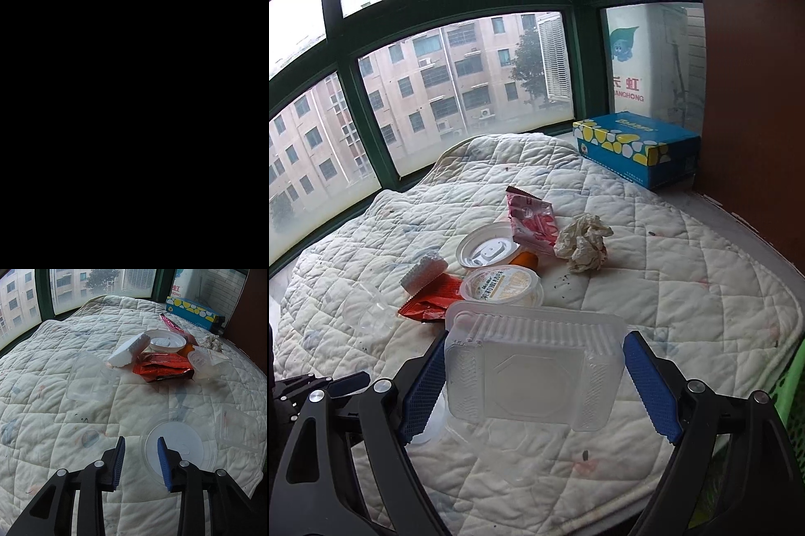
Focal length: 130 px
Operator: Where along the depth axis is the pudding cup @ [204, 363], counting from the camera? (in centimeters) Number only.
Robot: 16.0
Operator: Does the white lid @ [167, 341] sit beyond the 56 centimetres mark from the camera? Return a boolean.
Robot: false
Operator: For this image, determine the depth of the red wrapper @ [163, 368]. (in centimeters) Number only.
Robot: 17.4
